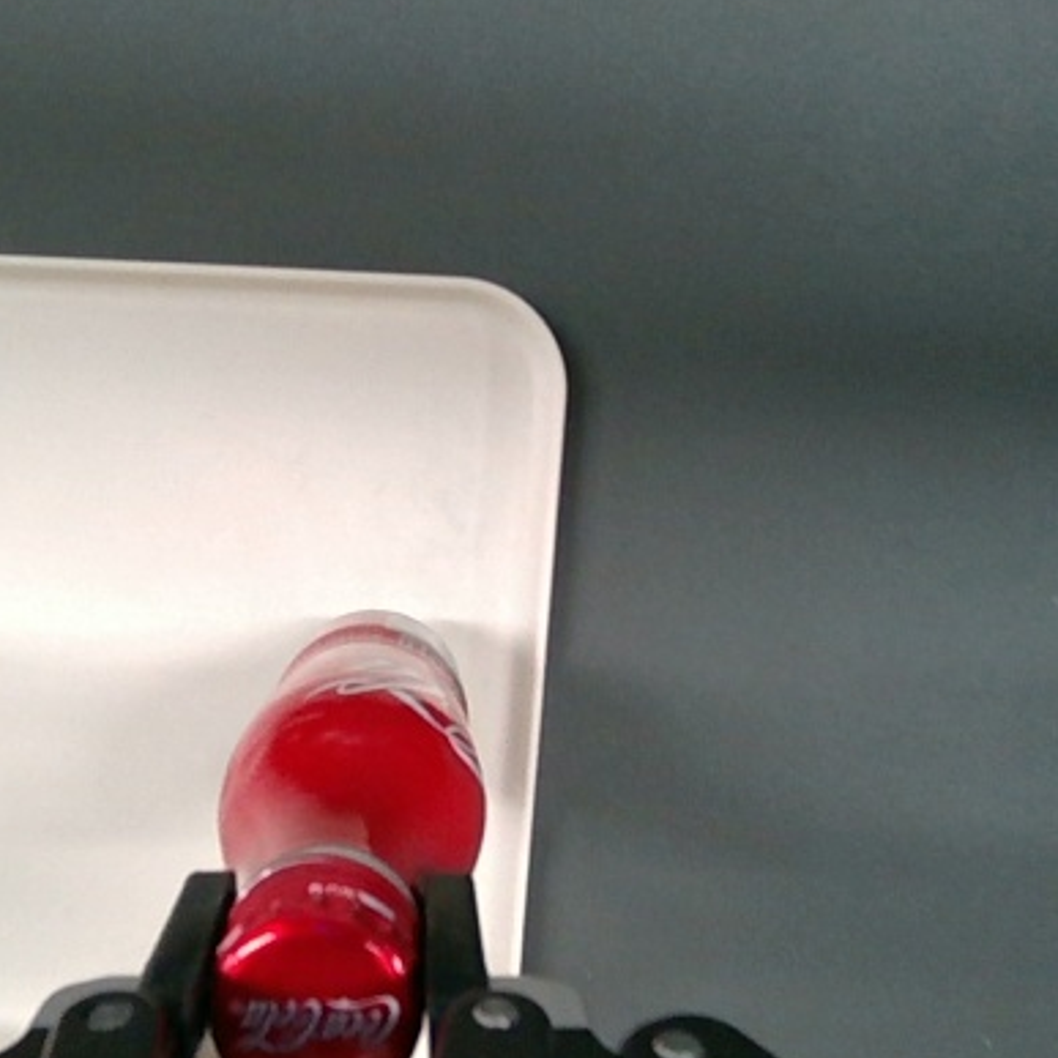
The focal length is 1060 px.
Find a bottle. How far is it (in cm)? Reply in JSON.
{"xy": [354, 785], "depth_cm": 17.4}
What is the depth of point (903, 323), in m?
0.326
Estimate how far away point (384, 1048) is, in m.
0.128
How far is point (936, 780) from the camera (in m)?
0.333
